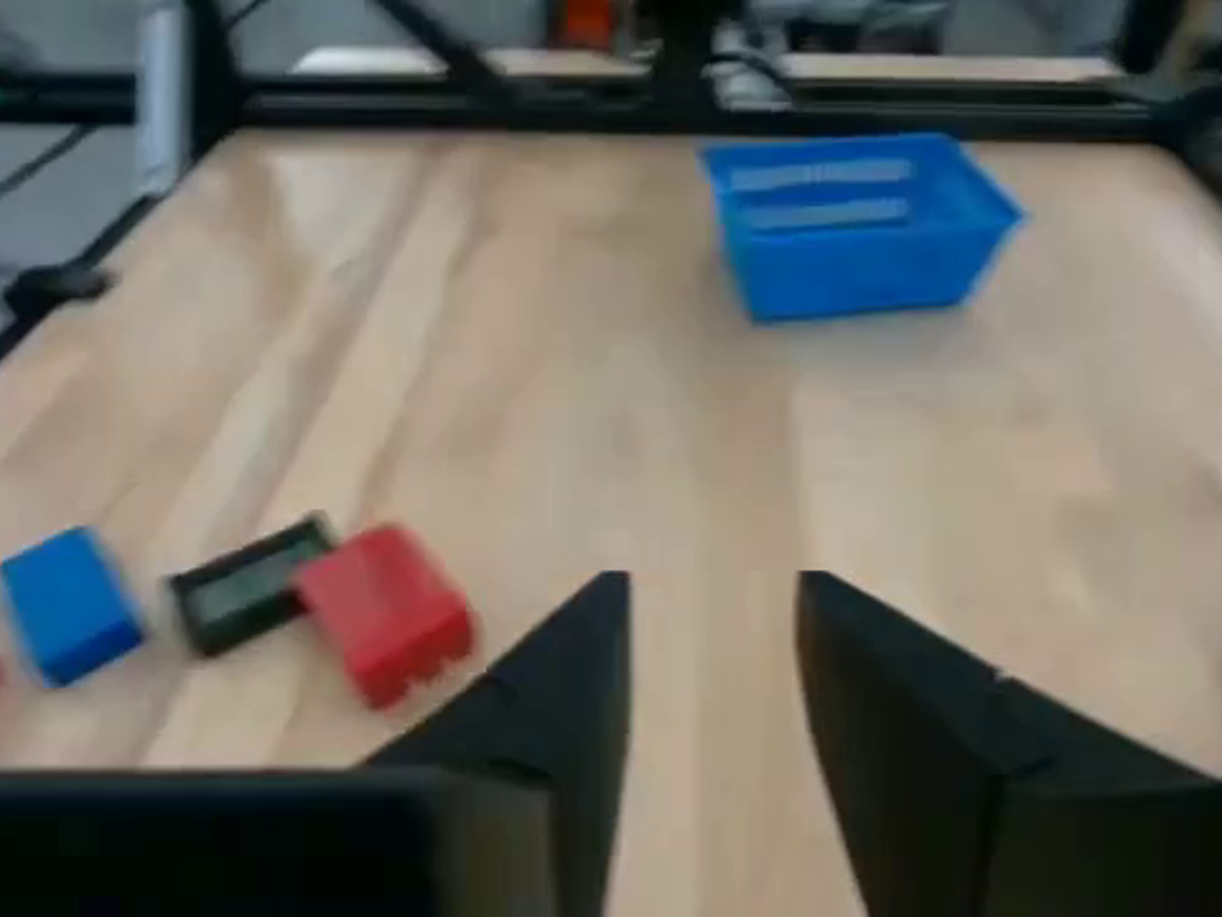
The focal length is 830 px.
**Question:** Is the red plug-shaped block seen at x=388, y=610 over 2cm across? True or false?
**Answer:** True.

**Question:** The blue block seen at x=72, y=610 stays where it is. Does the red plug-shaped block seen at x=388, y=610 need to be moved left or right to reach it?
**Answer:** left

